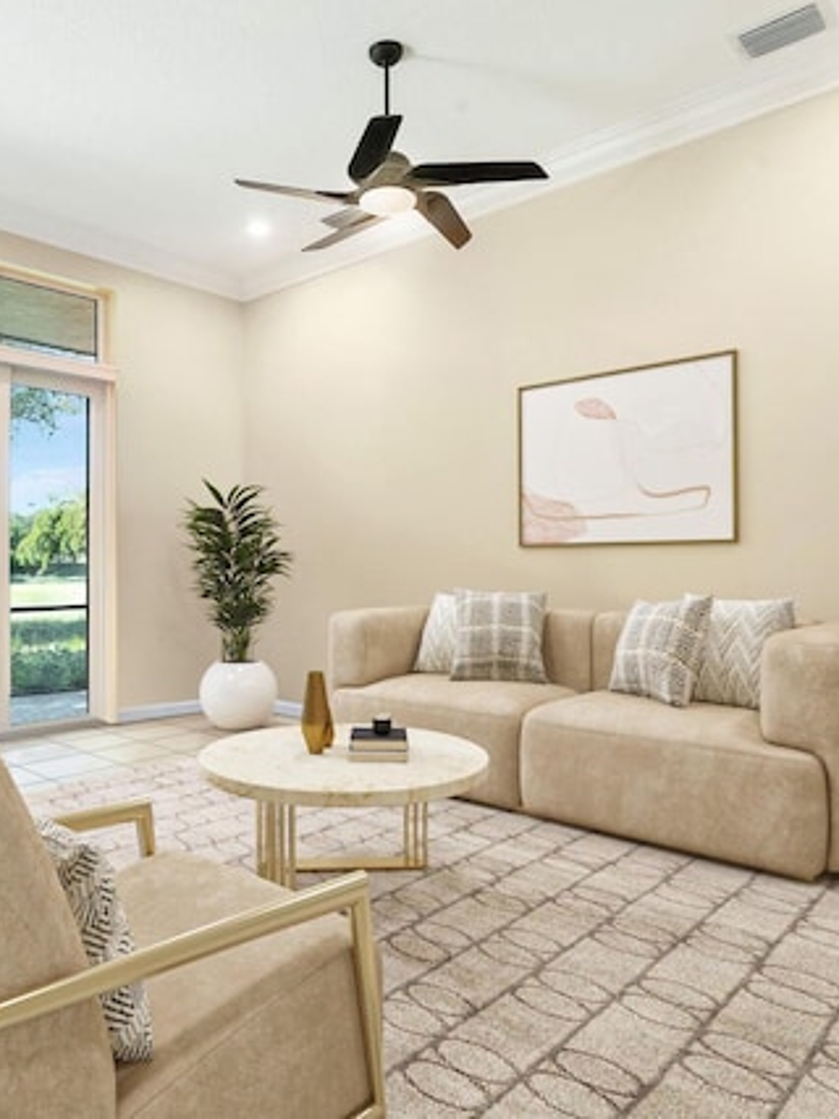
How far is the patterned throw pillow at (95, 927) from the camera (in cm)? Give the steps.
Opposite edges: (56, 820), (137, 1063)
True size: about 36.3 cm
Size in pixels = sqrt((137 - 56)^2 + (1063 - 820)^2) = 256 px
Focal length: about 820 px
Distance from the camera = focal length * true size / size in pixels = 820 * 36.3 / 256 = 116.3 cm
